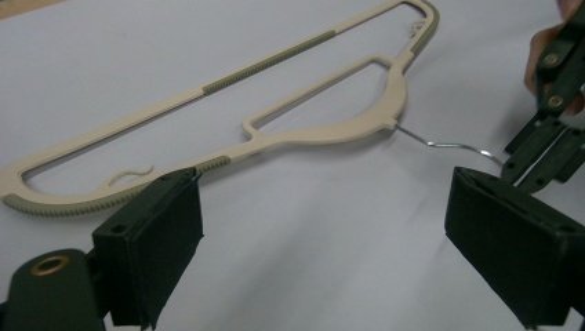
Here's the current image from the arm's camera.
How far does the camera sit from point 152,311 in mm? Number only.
69
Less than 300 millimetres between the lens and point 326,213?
yes
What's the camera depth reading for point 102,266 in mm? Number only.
63
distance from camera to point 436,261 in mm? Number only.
161
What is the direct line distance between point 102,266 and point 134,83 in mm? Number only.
212
